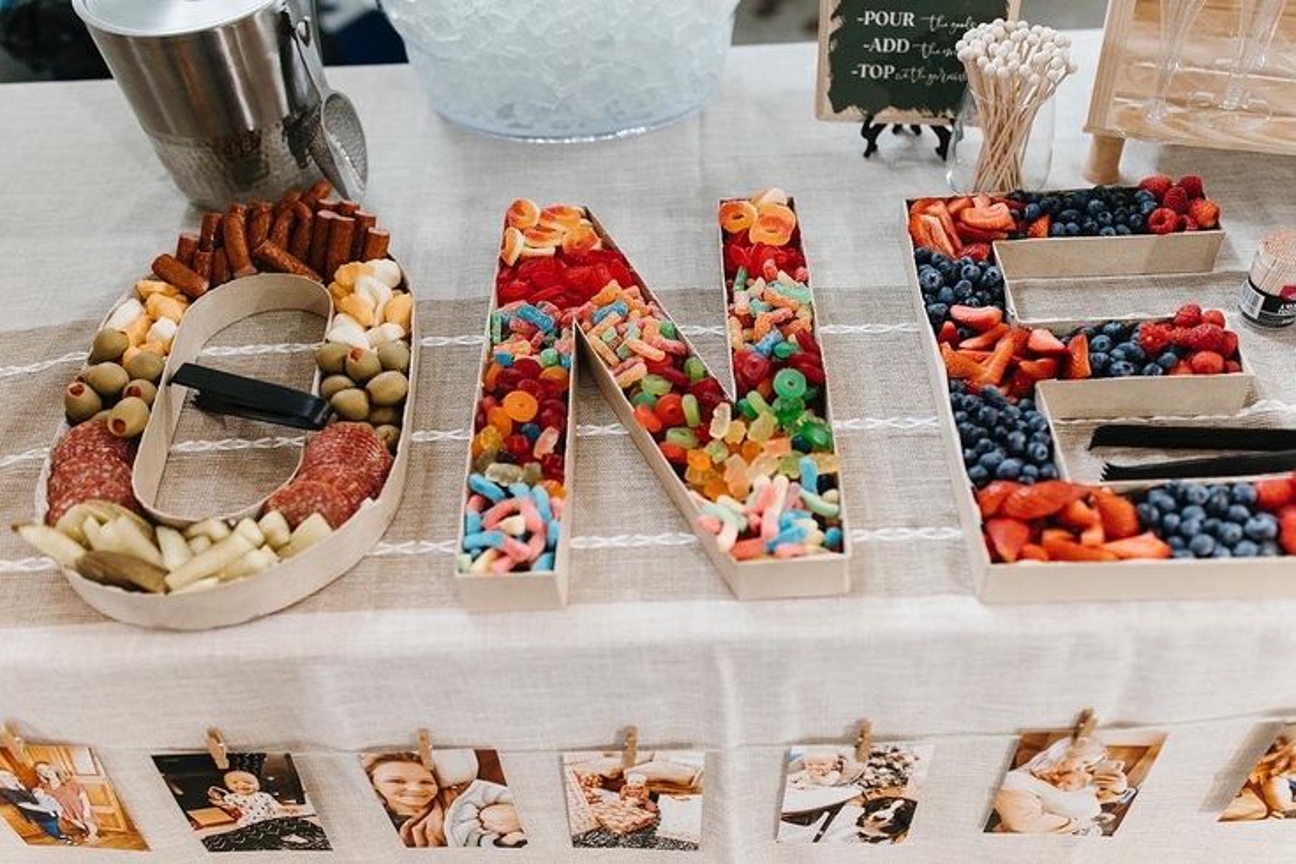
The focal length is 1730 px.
distance from the photo of smiling baby at (x=244, y=803) to the glass jar at (x=1005, y=156)? Measure in centimetres. Answer in a sentence.

The actual distance between the photo of smiling baby at (x=244, y=803) and the glass jar at (x=1005, y=156) is close to 63.1 cm.

What's the straight distance from the baby photograph at (x=1072, y=782) over to the strawberry at (x=1041, y=499)? Measure in centimetres. Answer in a sentence.

The straight-line distance between the baby photograph at (x=1072, y=782) and the strawberry at (x=1041, y=499) is 18.7 cm.

How far from the camera would you say the strawberry at (x=1041, y=499) is? Measure in centimetres. Answer in a sentence.

In camera coordinates, the strawberry at (x=1041, y=499) has a depth of 91.8 cm.

Can you tell how far the photo of smiling baby at (x=244, y=803) is from the camera? Measure in centimetres. Answer in a sentence.

The photo of smiling baby at (x=244, y=803) has a depth from the camera of 101.3 cm.

How much distance separates the camera from the black serving tong at (x=251, y=397)? Measure in centimetres. Answer in a sentence.

The black serving tong at (x=251, y=397) appears at a camera distance of 101.3 cm.

